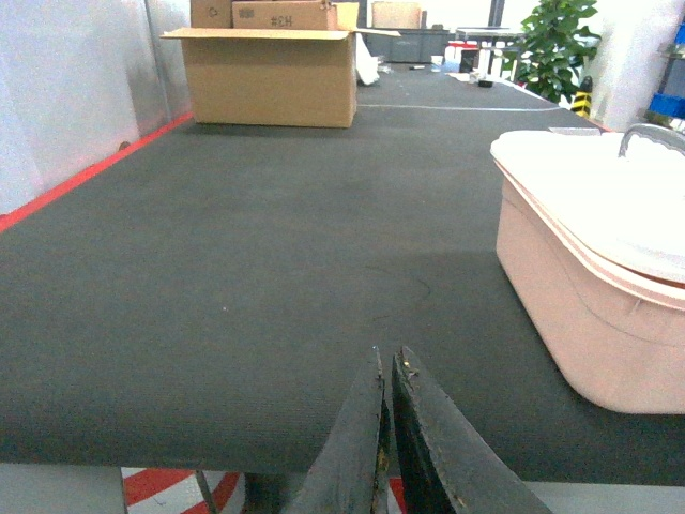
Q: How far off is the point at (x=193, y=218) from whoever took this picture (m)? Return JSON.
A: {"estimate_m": 0.700}
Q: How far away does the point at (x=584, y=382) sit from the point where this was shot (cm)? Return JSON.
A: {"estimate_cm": 35.6}
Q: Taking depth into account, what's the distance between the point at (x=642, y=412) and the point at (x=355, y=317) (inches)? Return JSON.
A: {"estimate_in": 10.8}
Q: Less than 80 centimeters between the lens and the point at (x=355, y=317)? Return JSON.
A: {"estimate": true}
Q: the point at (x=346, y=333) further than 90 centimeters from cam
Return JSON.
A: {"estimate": false}
